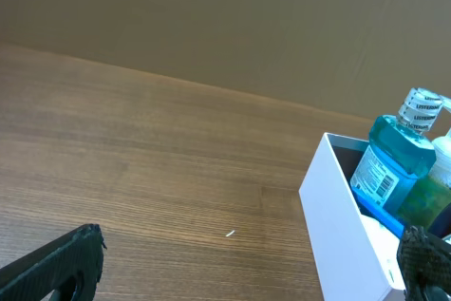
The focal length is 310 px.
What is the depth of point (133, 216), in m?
0.302
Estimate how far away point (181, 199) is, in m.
0.338
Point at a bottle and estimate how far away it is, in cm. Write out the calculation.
Pixel: (398, 159)
Opposite edges: (374, 202), (429, 91)
Apparent size = √((429 - 374)² + (202 - 91)²) = 124 px
Physical size ≈ 12.5 cm
Depth = focal length · physical size / apparent size = 310 · 12.5 / 124 = 31.2 cm
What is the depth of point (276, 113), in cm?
58.2
